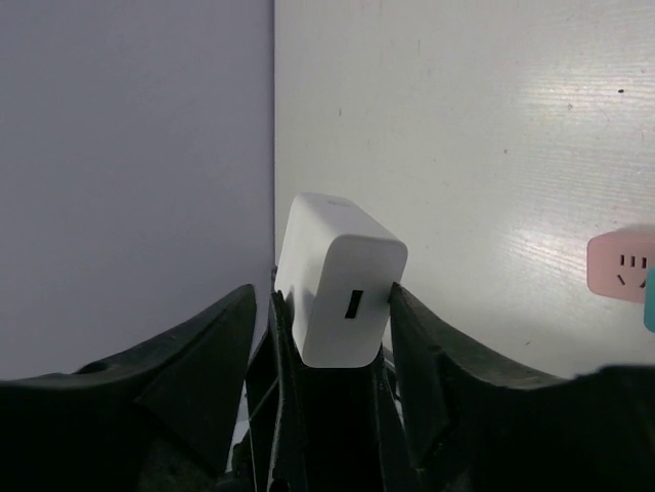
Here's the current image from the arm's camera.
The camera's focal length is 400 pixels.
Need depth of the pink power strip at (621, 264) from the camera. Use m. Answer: About 0.273 m
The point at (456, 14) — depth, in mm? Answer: About 390 mm
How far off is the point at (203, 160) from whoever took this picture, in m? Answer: About 0.716 m
